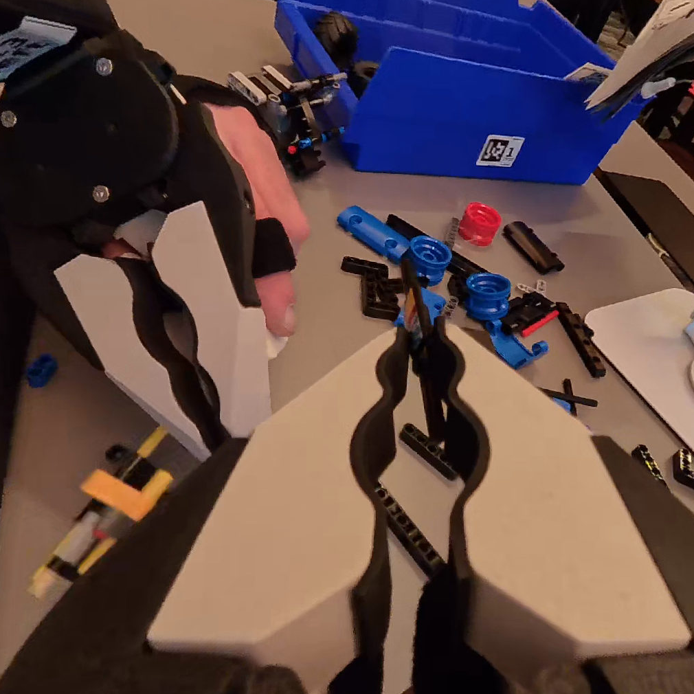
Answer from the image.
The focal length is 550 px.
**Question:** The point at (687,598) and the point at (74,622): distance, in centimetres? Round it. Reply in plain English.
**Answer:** The actual distance between the point at (687,598) and the point at (74,622) is close to 7 cm.

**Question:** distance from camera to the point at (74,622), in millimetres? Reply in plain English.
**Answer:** In this image, the depth of the point at (74,622) is roughly 68 mm.

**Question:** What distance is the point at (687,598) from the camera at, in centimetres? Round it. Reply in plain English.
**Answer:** From the viewpoint of this photo, the point at (687,598) is 6 cm away.

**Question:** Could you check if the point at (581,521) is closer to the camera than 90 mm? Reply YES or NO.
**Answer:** YES

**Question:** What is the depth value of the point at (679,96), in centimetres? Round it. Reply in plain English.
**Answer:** In this image, the depth of the point at (679,96) is roughly 232 cm.

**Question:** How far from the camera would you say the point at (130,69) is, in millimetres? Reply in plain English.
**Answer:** In this image, the depth of the point at (130,69) is roughly 211 mm.

